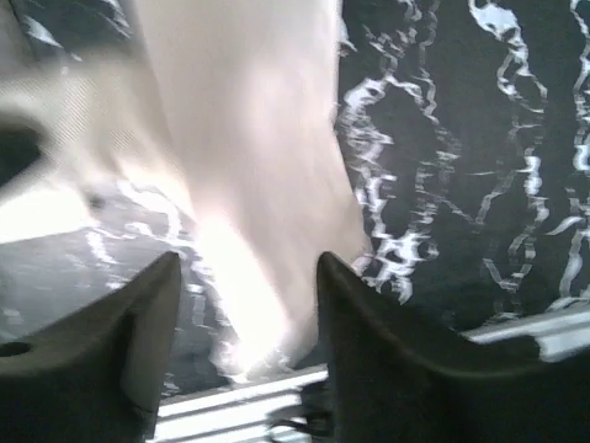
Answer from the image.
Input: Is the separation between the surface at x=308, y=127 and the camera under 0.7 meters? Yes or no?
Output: Yes
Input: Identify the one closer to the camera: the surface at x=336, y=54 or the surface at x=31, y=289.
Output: The surface at x=336, y=54
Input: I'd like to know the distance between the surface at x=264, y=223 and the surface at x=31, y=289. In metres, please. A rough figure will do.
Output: Approximately 0.16 meters
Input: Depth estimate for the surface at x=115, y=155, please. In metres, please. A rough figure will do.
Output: Approximately 0.27 meters
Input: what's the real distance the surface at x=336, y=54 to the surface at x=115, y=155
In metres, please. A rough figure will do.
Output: Approximately 0.14 meters
